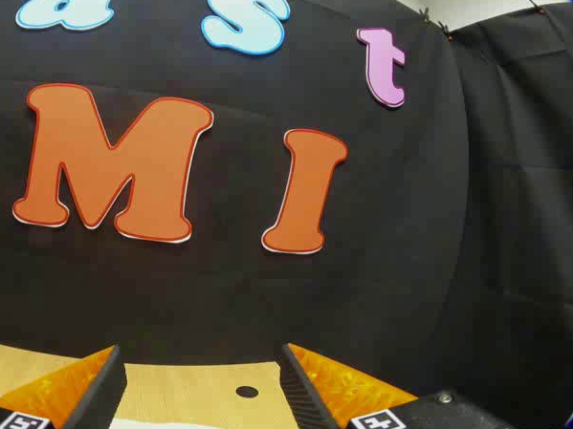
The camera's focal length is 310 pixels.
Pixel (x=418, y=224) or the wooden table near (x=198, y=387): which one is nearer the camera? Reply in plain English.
Looking at pixel (x=418, y=224) and the wooden table near (x=198, y=387), the camera sits closer to the wooden table near (x=198, y=387).
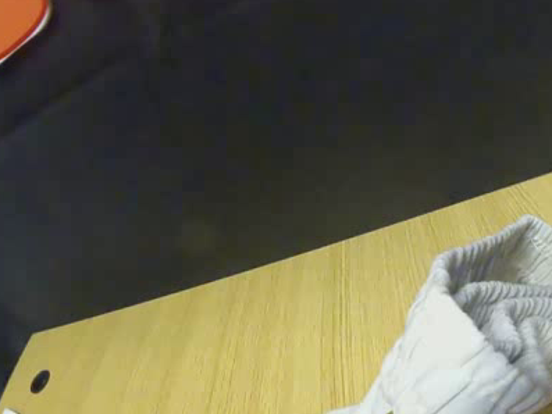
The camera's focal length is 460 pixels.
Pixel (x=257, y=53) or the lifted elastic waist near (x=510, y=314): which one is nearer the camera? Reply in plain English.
Looking at pixel (x=257, y=53) and the lifted elastic waist near (x=510, y=314), the camera sits closer to the lifted elastic waist near (x=510, y=314).
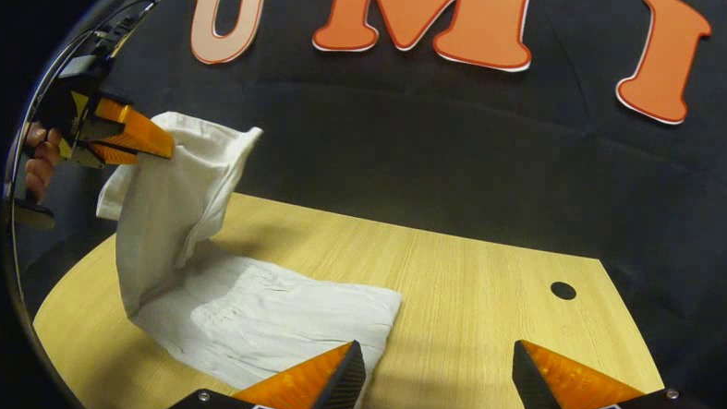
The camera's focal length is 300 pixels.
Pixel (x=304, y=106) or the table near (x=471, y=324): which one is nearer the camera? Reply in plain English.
Looking at pixel (x=304, y=106) and the table near (x=471, y=324), the camera sits closer to the table near (x=471, y=324).
